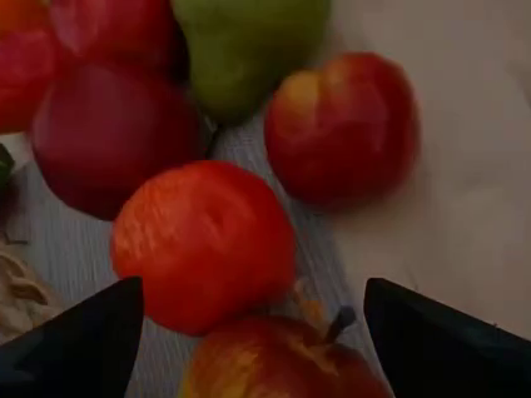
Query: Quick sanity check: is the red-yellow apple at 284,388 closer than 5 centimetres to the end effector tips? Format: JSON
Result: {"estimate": true}
